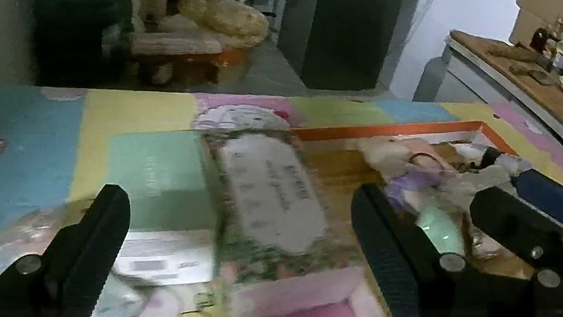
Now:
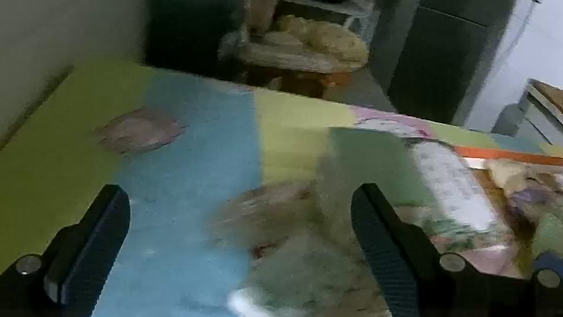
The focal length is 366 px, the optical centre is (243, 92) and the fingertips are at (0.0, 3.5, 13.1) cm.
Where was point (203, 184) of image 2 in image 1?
[13, 206]
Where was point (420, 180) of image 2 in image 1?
[225, 189]
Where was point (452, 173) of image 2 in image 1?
[272, 175]
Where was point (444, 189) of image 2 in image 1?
[252, 199]
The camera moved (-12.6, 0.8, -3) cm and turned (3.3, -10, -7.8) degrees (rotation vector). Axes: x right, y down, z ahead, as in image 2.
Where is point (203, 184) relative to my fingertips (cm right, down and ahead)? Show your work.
Same point in image 1: (13, 206)
Lens distortion: too large to triangulate
Depth by eye ≈ 30.4 cm
Right of the camera ≈ -3.4 cm
Down from the camera ≈ 7.9 cm
Offset = (right, down, depth) − fingertips = (-3.4, 7.9, 30.4) − (0.0, 3.5, 13.1) = (-3.4, 4.4, 17.3) cm
If I closed now, would that point be between the fingertips? no
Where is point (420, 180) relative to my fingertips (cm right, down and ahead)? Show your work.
Same point in image 1: (225, 189)
Lens distortion: too large to triangulate
Depth by eye ≈ 24.8 cm
Right of the camera ≈ 13.4 cm
Down from the camera ≈ 6.7 cm
Offset = (right, down, depth) − fingertips = (13.4, 6.7, 24.8) − (0.0, 3.5, 13.1) = (13.4, 3.2, 11.7) cm
If I closed now, would that point be between the fingertips? no
